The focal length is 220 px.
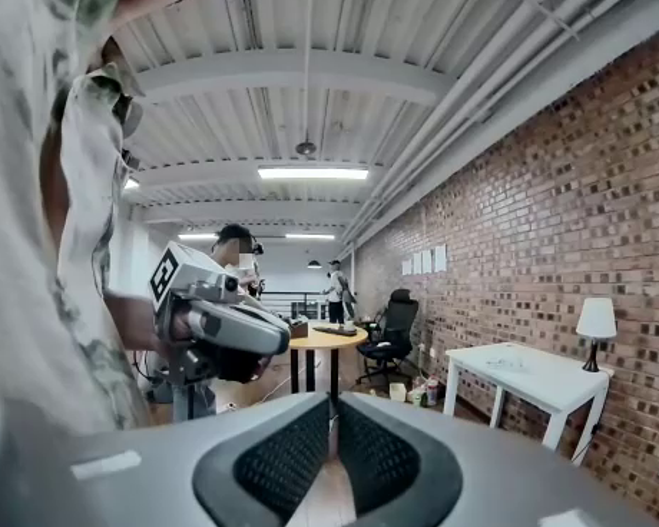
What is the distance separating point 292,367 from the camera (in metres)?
1.946

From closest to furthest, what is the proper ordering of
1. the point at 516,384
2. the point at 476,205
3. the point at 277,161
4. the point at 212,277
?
the point at 212,277, the point at 516,384, the point at 476,205, the point at 277,161

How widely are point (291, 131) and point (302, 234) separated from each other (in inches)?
106.65

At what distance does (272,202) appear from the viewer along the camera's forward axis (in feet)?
14.807

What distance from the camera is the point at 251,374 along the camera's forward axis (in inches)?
7.92

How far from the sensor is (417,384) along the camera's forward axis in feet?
5.587

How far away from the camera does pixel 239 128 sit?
7.268ft

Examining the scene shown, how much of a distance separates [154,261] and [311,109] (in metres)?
5.097

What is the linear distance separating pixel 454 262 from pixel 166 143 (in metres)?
3.716

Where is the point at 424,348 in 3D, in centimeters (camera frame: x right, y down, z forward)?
(122.4, 107.6, 247.5)

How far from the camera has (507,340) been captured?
4.146 feet

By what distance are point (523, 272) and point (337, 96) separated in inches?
85.43

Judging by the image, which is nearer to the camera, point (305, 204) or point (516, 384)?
point (516, 384)

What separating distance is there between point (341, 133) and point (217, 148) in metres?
1.633

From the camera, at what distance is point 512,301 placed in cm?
127.6

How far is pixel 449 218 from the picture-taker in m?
2.127

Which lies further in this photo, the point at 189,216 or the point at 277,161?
the point at 189,216

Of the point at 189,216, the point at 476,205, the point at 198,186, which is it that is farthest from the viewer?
the point at 189,216

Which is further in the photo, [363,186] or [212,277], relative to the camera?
[363,186]

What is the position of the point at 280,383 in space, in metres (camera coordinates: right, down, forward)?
(-0.600, 1.415, 2.297)

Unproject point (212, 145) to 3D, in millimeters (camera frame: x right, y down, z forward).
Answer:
(-1512, -1566, 2482)

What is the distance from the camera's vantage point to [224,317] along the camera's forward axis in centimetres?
16.7

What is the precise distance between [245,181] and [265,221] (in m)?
1.931
